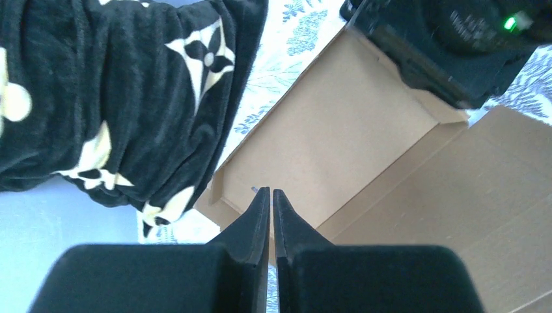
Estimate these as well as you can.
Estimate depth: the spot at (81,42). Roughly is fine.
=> 35 centimeters or so.
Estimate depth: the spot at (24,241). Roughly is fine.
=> 45 centimeters or so.
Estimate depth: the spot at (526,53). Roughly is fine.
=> 14 centimeters or so.
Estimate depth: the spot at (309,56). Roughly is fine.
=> 38 centimeters or so.
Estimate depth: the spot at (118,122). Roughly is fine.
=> 38 centimeters or so.
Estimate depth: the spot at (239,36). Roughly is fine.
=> 45 centimeters or so.
